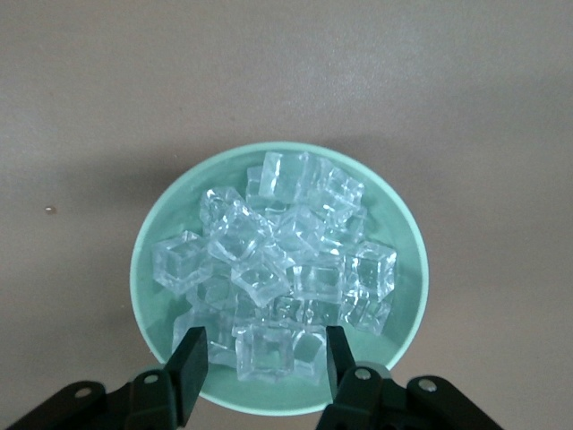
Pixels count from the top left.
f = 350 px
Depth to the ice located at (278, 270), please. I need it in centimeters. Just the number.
16.8
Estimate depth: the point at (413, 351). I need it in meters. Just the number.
0.228
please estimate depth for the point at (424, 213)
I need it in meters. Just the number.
0.206
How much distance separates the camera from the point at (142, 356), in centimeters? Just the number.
22.5
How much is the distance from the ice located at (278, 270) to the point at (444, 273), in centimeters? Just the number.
11.3
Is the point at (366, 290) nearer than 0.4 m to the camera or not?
yes
